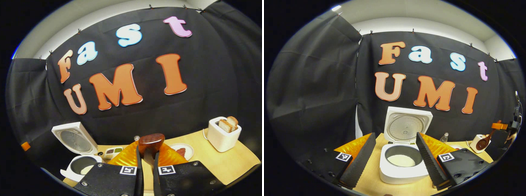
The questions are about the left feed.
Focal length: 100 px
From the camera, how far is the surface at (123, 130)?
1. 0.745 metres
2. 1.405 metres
1.
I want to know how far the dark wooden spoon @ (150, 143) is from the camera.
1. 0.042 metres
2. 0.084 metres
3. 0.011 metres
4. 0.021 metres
2.
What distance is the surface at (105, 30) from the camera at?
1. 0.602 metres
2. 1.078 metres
1.
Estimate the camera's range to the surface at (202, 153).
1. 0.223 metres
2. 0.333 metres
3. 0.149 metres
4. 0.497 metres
2.
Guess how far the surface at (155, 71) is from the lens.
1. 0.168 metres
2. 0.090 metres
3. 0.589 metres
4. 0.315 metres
3.
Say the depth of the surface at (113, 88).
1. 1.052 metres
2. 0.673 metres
2.
